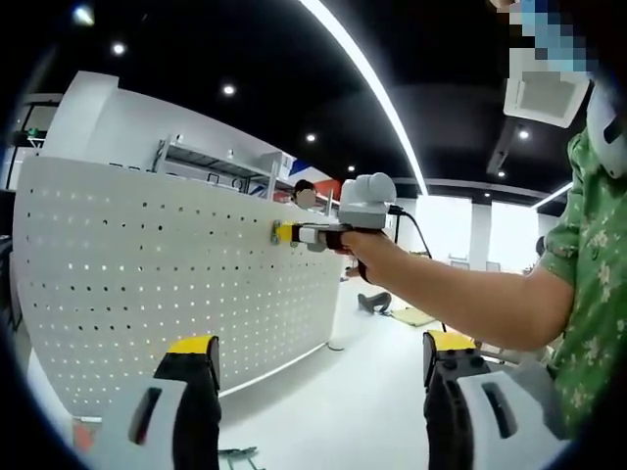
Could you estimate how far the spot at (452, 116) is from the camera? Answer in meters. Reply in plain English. About 2.07 metres.
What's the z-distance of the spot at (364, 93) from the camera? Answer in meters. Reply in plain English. 2.13 metres from the camera.
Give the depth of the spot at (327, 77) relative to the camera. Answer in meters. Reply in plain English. Close to 1.91 metres.
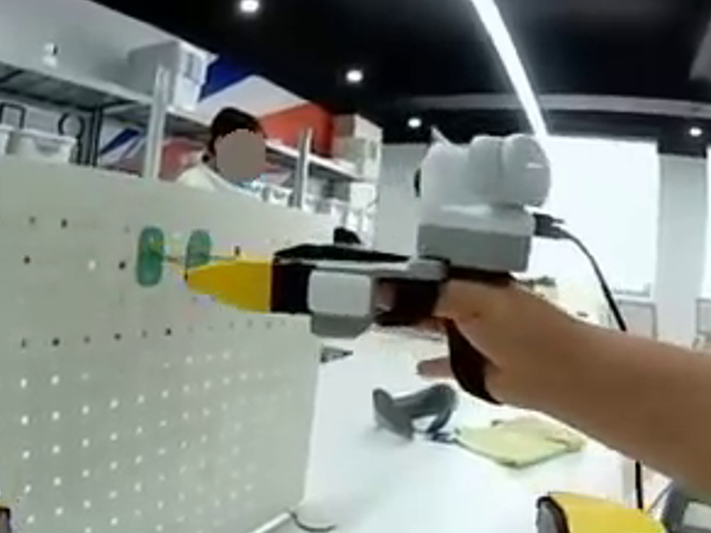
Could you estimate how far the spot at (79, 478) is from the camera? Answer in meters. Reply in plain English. About 0.31 metres.
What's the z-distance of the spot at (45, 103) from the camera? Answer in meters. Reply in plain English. 2.45 metres from the camera.
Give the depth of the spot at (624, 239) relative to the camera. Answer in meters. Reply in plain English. Close to 5.28 metres.
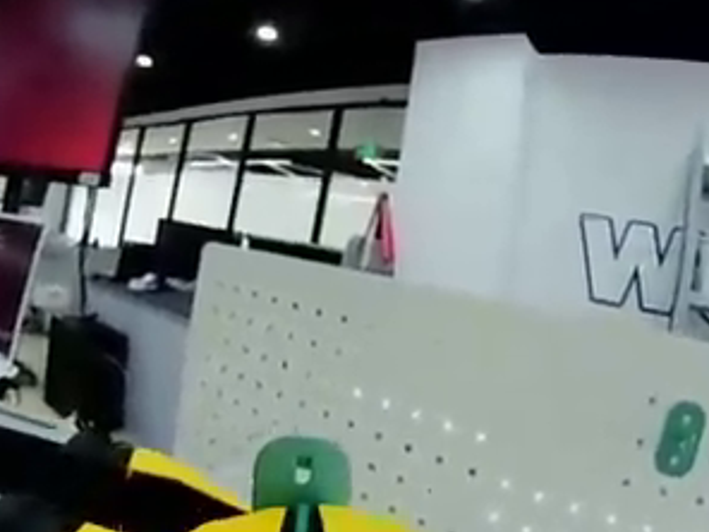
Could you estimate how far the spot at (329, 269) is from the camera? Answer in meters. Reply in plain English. About 0.40 metres.
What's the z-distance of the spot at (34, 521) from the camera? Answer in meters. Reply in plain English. 0.09 metres from the camera.
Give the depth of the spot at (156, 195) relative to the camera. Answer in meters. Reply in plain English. Close to 5.53 metres.
